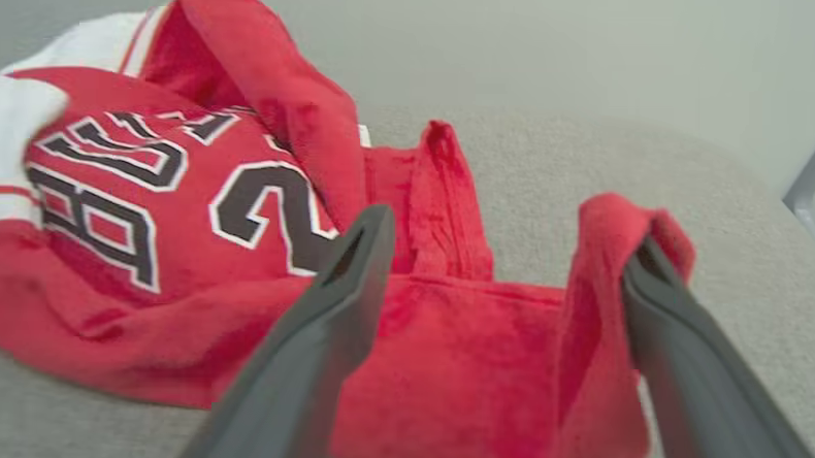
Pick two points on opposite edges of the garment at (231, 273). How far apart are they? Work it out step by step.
Real size ≈ 15.7 cm
Edges: (176, 403), (317, 72)
Size in pixels = √((317 − 176)² + (403 − 72)²) = 360 px
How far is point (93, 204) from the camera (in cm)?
19.1
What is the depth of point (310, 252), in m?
0.199
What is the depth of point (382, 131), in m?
0.337
